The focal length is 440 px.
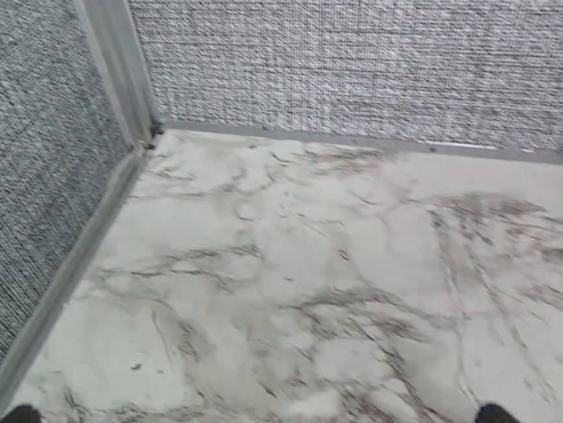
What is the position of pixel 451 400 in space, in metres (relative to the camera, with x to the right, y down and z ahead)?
(0.120, 0.125, 0.336)

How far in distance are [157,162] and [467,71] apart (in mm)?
354

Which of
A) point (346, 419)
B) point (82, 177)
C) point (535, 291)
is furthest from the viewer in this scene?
point (82, 177)

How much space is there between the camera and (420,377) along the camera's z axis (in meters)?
0.346

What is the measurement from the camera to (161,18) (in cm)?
50.1

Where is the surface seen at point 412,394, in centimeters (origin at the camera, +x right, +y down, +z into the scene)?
(9.4, 12.3, 33.9)

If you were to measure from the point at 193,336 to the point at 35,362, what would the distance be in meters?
0.135

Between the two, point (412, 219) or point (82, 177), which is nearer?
point (412, 219)

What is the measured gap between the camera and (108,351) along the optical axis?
0.366 metres

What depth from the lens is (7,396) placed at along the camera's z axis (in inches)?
13.74

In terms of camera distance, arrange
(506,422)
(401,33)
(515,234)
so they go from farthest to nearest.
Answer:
(401,33), (515,234), (506,422)

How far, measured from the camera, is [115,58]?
512mm

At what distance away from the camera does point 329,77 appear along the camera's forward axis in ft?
1.671

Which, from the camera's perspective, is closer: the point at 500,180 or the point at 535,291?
the point at 535,291

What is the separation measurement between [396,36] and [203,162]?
246 mm

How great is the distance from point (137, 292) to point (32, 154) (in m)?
0.178

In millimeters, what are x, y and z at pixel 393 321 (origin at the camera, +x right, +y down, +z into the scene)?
(89, 82, 374)

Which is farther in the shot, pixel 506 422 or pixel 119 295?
pixel 119 295

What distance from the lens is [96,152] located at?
52.3 centimetres

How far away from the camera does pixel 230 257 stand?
419 millimetres

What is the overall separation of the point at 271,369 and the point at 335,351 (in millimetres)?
52

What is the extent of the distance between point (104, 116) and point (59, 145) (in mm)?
78

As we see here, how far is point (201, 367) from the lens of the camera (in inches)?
13.97
